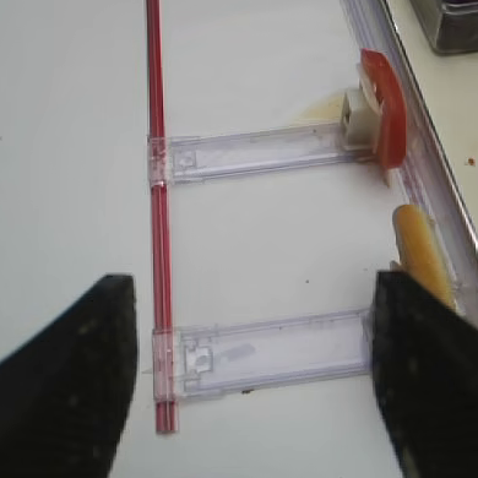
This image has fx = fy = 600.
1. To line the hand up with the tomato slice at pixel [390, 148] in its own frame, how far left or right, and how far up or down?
right by 8.6 centimetres / down by 4.7 centimetres
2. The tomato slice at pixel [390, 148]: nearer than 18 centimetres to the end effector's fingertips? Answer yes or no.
no
